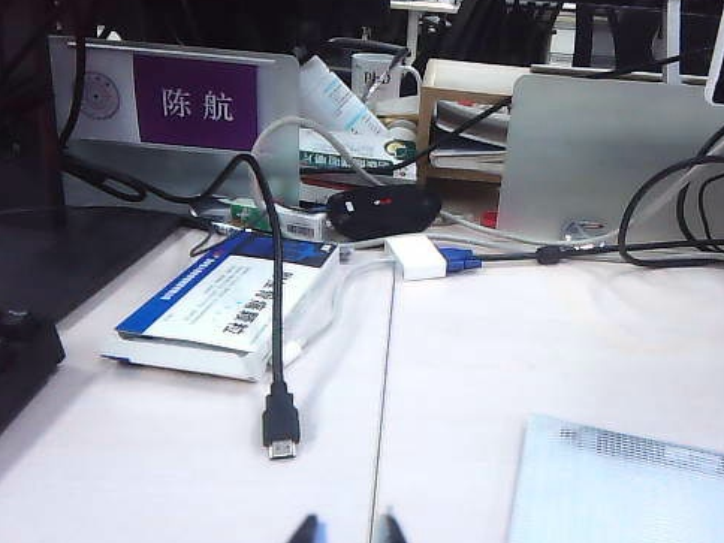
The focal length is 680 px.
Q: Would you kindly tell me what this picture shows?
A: It shows a cluttered pale office desk with cables, a blue and white box, a purple name sign, a mug and some papers near low dividers.
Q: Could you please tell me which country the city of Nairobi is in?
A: Nairobi is in Kenya.
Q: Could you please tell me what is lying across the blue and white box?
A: A black cable is lying across the box.
Q: Compute the depth of the point near <223, 302> in camera coordinates.
A: about 48 centimetres
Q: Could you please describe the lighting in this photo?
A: Bright, with a washed-out desk surface
